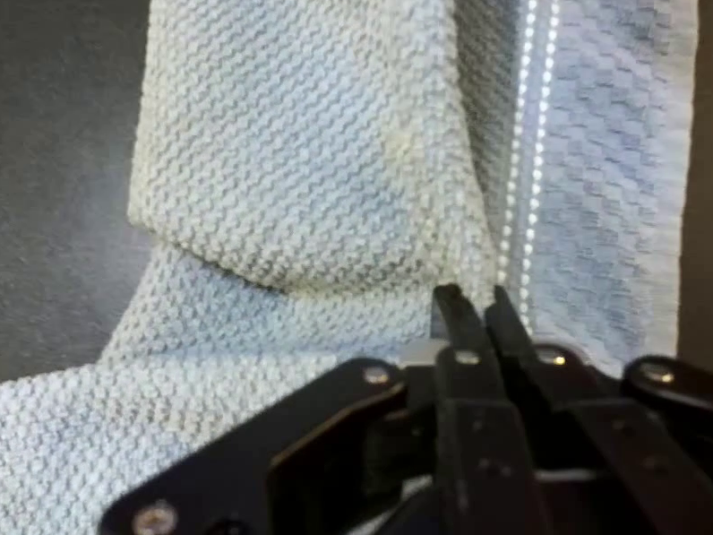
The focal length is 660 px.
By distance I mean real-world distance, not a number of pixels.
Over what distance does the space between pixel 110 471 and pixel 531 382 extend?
12.7cm

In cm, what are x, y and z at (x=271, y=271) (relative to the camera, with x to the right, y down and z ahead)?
(-2.4, 0.1, 18.9)

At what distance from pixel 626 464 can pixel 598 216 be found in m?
0.11

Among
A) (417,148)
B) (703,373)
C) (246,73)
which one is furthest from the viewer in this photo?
(246,73)

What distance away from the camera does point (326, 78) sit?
7.55 inches

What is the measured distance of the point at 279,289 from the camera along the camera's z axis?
196 millimetres

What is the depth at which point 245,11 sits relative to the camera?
0.20 metres

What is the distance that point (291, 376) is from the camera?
0.19 metres

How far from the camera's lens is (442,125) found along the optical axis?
164mm

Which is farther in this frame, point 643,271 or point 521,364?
point 643,271

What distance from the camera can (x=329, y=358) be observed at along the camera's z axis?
184mm

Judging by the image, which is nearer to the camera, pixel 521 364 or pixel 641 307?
pixel 521 364

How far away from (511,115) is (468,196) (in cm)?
3.1

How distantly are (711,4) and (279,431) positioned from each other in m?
0.26

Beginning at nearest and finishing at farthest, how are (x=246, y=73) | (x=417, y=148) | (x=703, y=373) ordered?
(x=703, y=373)
(x=417, y=148)
(x=246, y=73)

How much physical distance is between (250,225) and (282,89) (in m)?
0.04

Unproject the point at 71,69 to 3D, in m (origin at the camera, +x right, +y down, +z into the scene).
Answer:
(-0.111, -0.077, 0.256)

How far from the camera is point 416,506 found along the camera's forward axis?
92 millimetres

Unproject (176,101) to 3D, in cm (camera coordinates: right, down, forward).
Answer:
(-5.5, -5.1, 20.1)

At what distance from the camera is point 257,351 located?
19.8cm

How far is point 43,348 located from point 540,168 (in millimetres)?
186

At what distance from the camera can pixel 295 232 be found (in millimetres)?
186

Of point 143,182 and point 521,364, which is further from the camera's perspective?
point 143,182
